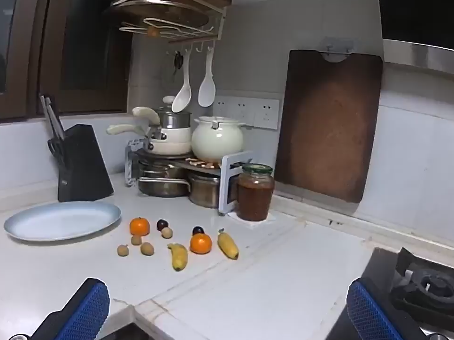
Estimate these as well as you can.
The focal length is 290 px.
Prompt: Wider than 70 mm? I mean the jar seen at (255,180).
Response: Yes

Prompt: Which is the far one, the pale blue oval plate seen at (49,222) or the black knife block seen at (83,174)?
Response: black knife block

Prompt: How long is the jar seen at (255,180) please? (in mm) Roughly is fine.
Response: 155

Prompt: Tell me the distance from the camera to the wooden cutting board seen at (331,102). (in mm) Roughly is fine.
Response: 705

